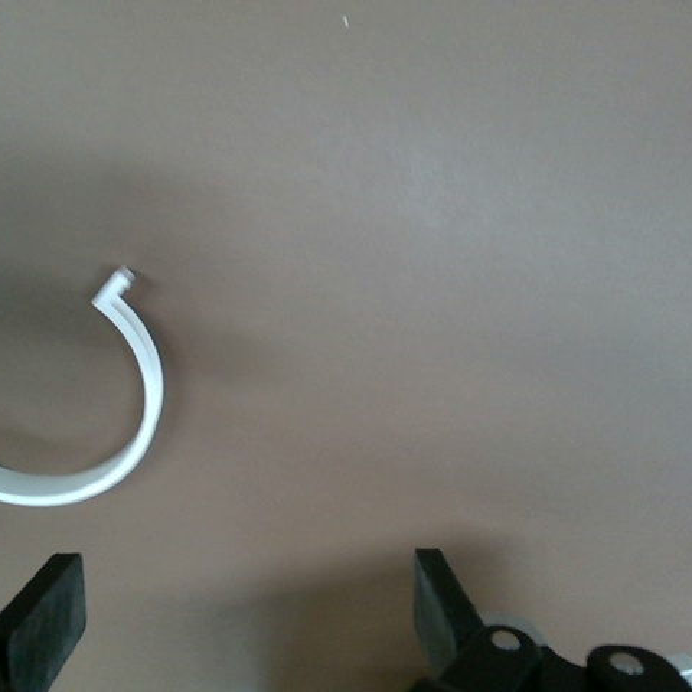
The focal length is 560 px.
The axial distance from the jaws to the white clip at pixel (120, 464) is 8 inches.
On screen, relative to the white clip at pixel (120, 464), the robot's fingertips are lower.
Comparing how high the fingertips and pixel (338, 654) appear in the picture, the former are higher.
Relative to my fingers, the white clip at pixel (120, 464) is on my left.
